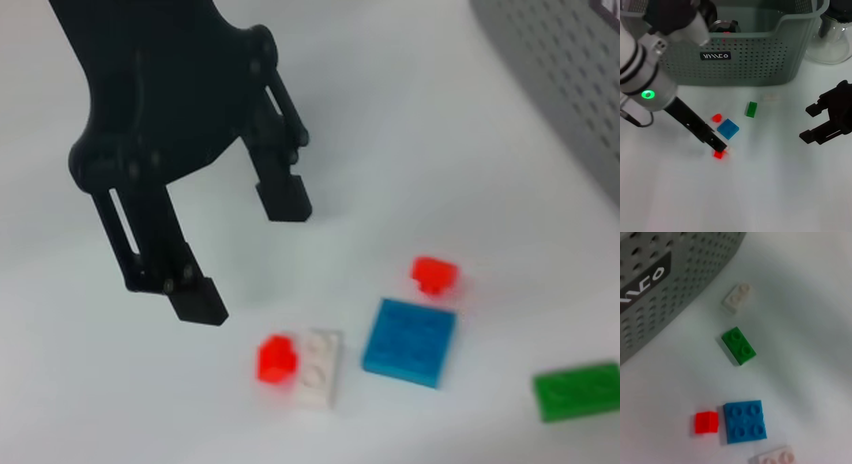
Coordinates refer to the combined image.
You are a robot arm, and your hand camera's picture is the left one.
> How wide does the hand have to open to take the small red block seen at column 278, row 359?
1.7cm
> How far does the camera sit from the small red block seen at column 278, row 359?
34.2cm
